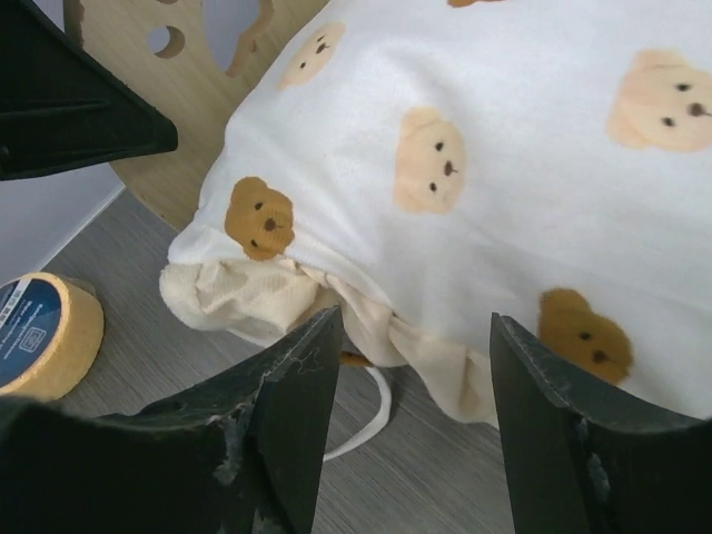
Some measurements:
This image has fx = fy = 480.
Operator: If this photo were rotated 90 degrees counterclockwise, would the cork-coloured tape roll located at (29, 339) end up nearer the top or bottom?
Robot: bottom
Operator: If a tag for the gripper must sit beside it facing the cork-coloured tape roll located at (29, 339), should it go on the gripper's left or right side?
Robot: left
